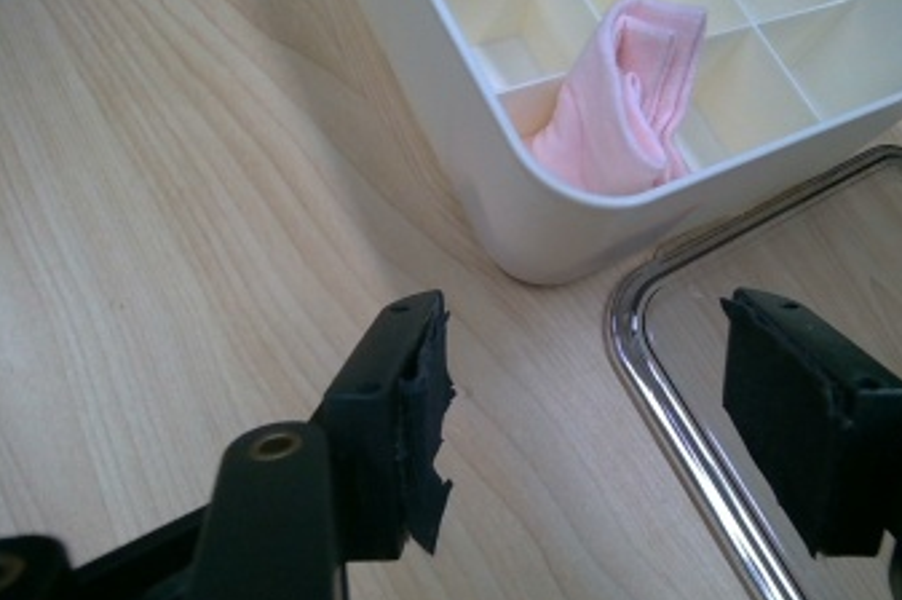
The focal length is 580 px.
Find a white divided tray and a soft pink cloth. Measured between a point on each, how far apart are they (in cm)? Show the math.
White divided tray: at (836, 44), depth: about 25.6 cm
Soft pink cloth: at (603, 145), depth: about 17.5 cm
Offset across the image: about 13.0 cm
Depth offset = 25.6 - 17.5 = 8.1 cm
Distance = sqrt(offset across the image^2 + depth offset^2) = sqrt(13.0^2 + 8.1^2) = 15.3 cm
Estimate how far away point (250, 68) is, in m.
0.22
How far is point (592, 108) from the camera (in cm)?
17.8
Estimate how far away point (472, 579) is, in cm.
17.8
